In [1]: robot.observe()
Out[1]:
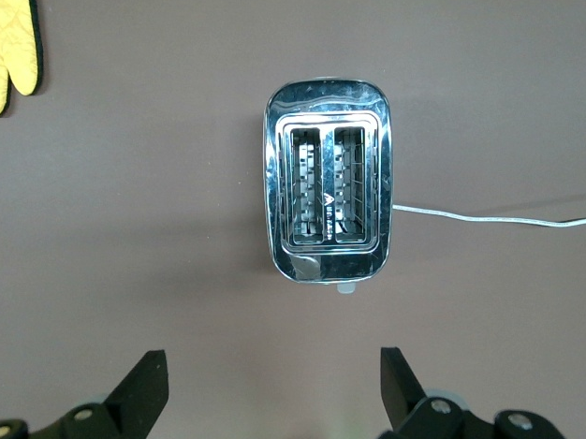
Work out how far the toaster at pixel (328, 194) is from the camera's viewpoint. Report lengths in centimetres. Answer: About 44.3 cm from the camera.
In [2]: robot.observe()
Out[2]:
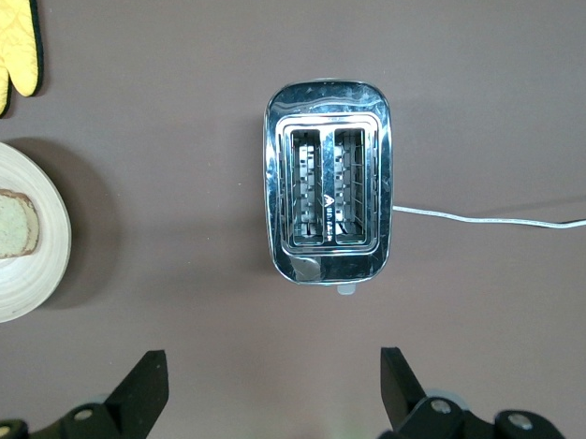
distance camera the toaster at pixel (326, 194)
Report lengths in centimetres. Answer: 44.2 cm or so.
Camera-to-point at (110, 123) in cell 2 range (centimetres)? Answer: About 60.5 cm.
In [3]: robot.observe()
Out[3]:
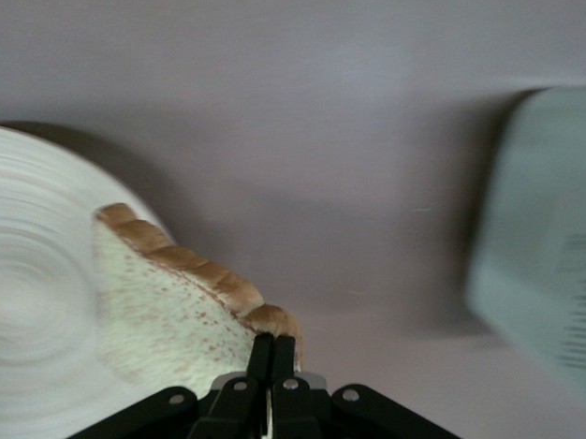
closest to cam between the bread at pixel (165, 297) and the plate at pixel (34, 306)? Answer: The bread, I think.
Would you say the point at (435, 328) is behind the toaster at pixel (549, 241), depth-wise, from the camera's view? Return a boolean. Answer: True
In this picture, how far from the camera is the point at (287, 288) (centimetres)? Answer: Around 36.2 cm.
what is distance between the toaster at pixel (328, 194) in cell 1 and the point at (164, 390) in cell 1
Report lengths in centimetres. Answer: Straight line: 32.6 cm.
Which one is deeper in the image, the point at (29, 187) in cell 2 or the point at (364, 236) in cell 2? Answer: It's the point at (29, 187) in cell 2.
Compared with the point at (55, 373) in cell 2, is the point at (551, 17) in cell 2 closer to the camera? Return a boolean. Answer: True
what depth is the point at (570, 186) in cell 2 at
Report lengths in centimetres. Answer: Looks like 59.9 cm.
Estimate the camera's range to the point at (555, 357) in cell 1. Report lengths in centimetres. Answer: It's 65.0 cm away.
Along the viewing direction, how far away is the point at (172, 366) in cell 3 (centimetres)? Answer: Roughly 18.0 cm from the viewpoint.
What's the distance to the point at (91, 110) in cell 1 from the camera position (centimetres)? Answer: 60.1 cm from the camera.
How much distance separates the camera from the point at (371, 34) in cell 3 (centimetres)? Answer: Roughly 30.0 cm from the viewpoint.
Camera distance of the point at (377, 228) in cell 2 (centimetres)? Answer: Roughly 44.0 cm.
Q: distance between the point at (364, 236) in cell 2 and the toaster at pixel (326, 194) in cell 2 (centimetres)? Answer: I'd say 7.1 cm.
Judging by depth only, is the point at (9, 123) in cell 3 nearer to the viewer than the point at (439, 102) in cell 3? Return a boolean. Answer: True
